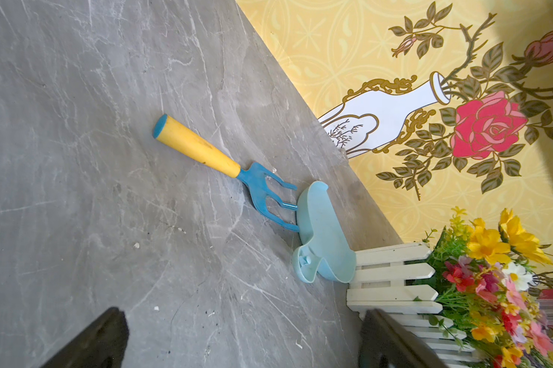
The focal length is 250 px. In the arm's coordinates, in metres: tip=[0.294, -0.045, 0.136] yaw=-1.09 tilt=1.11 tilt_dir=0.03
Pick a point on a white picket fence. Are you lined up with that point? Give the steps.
White picket fence: at (391, 273)
Going straight down, the gripper lands at: (123, 320)
Error right in the picture ≈ 0.345 m
Error up in the picture ≈ 0.054 m
Picture right, in the arm's axes = (cos(yaw), sin(yaw)) = (cos(-1.09), sin(-1.09)) = (0.462, -0.887)
Picture up, in the arm's axes = (-sin(yaw), cos(yaw)) = (0.887, 0.462)
Move = error right × picture right + error up × picture up = 0.345 × (0.462, -0.887) + 0.054 × (0.887, 0.462) = (0.207, -0.281) m
New position = tip + move = (0.294, -0.045) + (0.207, -0.281) = (0.501, -0.326) m
Length of the move = √(0.207² + (-0.281)²) = 0.349 m
Lined up (within 0.02 m)? 0.349 ≥ 0.02, so no
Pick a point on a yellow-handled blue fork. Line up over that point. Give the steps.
Yellow-handled blue fork: at (213, 155)
Going straight down, the gripper lands at: (123, 320)
Error right in the picture ≈ 0.057 m
Error up in the picture ≈ 0.148 m
Picture right, in the arm's axes = (cos(yaw), sin(yaw)) = (cos(-1.09), sin(-1.09)) = (0.462, -0.887)
Picture up, in the arm's axes = (-sin(yaw), cos(yaw)) = (0.887, 0.462)
Move = error right × picture right + error up × picture up = 0.057 × (0.462, -0.887) + 0.148 × (0.887, 0.462) = (0.158, 0.018) m
New position = tip + move = (0.294, -0.045) + (0.158, 0.018) = (0.452, -0.027) m
Length of the move = √(0.158² + 0.018²) = 0.159 m
Lined up to begin with (within 0.02 m)? 0.159 ≥ 0.02, so no
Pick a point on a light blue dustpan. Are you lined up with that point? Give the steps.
Light blue dustpan: at (322, 236)
Going straight down, the gripper lands at: (123, 320)
Error right in the picture ≈ 0.281 m
Error up in the picture ≈ 0.108 m
Picture right, in the arm's axes = (cos(yaw), sin(yaw)) = (cos(-1.09), sin(-1.09)) = (0.462, -0.887)
Picture up, in the arm's axes = (-sin(yaw), cos(yaw)) = (0.887, 0.462)
Move = error right × picture right + error up × picture up = 0.281 × (0.462, -0.887) + 0.108 × (0.887, 0.462) = (0.226, -0.199) m
New position = tip + move = (0.294, -0.045) + (0.226, -0.199) = (0.520, -0.244) m
Length of the move = √(0.226² + (-0.199)²) = 0.301 m
Lined up (within 0.02 m)? 0.301 ≥ 0.02, so no
